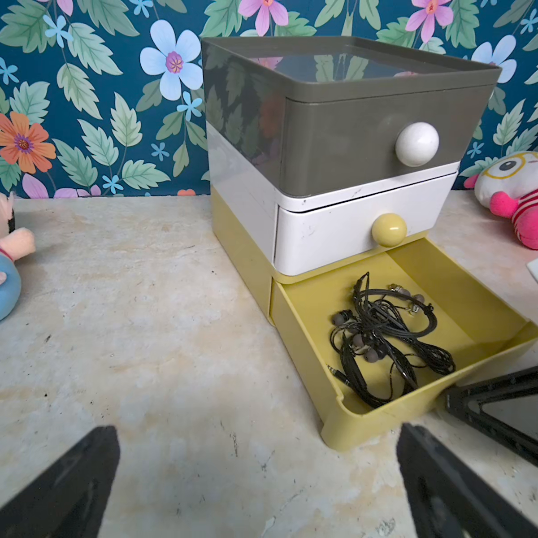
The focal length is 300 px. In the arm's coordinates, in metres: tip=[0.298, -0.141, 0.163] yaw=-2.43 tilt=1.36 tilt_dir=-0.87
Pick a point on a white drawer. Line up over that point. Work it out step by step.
White drawer: pixel (321, 236)
Where the gripper would land: below the picture
Offset right in the picture ≈ 0.051 m
Offset up in the picture ≈ 0.170 m
Picture right, in the arm's axes = (cos(yaw), sin(yaw)) = (cos(-2.43), sin(-2.43)) = (-0.757, -0.653)
Picture up, in the arm's axes = (-sin(yaw), cos(yaw)) = (0.653, -0.757)
Move = offset right × picture right + offset up × picture up = 0.051 × (-0.757, -0.653) + 0.170 × (0.653, -0.757) = (0.072, -0.162) m
Goal = tip + move = (0.298, -0.141) + (0.072, -0.162) = (0.370, -0.303) m
Distance to move = √(0.072² + (-0.162)²) = 0.177 m
Lined up before the move (within 0.02 m)? 0.177 ≥ 0.02, so no
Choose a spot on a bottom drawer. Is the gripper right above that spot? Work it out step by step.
Bottom drawer: pixel (482, 331)
Where the gripper would land: below the picture
Offset right in the picture ≈ 0.220 m
Offset up in the picture ≈ 0.148 m
Picture right, in the arm's axes = (cos(yaw), sin(yaw)) = (cos(-2.43), sin(-2.43)) = (-0.757, -0.653)
Picture up, in the arm's axes = (-sin(yaw), cos(yaw)) = (0.653, -0.757)
Move = offset right × picture right + offset up × picture up = 0.220 × (-0.757, -0.653) + 0.148 × (0.653, -0.757) = (-0.070, -0.256) m
Goal = tip + move = (0.298, -0.141) + (-0.070, -0.256) = (0.228, -0.397) m
Distance to move = √((-0.070)² + (-0.256)²) = 0.265 m
Lined up (within 0.02 m)? 0.265 ≥ 0.02, so no
